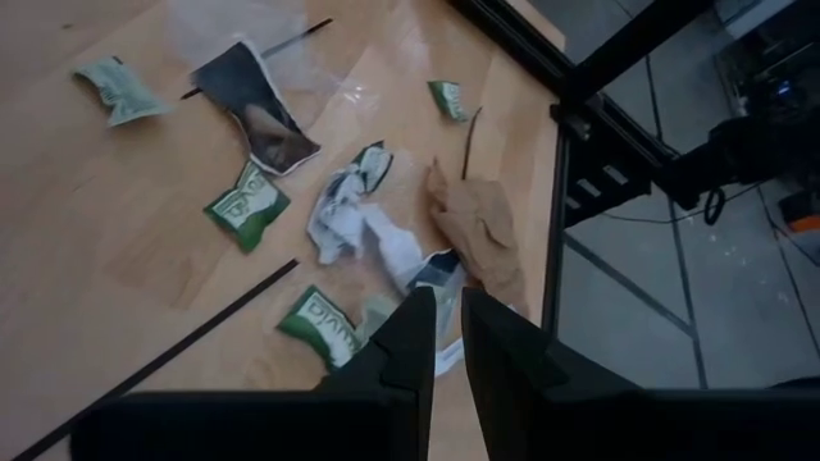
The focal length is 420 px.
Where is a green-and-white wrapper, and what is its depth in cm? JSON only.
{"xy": [249, 206], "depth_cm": 25.1}
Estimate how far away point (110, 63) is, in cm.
24.4
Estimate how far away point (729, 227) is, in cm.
303.5
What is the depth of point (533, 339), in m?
0.075
